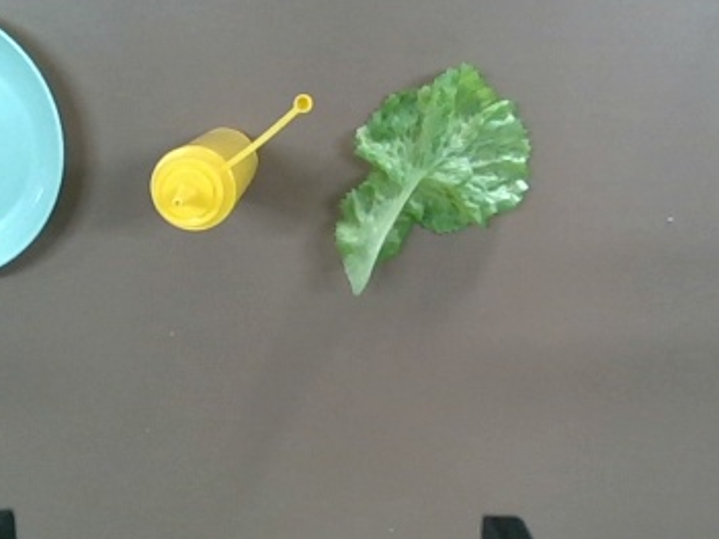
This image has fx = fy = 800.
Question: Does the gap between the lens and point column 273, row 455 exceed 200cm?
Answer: no

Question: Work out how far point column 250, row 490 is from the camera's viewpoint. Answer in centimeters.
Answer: approximately 63.7cm

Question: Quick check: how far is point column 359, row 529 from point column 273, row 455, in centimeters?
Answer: approximately 9.5cm

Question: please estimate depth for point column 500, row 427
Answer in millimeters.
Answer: approximately 632mm

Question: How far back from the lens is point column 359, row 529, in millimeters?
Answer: approximately 649mm

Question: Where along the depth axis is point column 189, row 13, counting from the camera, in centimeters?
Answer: approximately 54.4cm

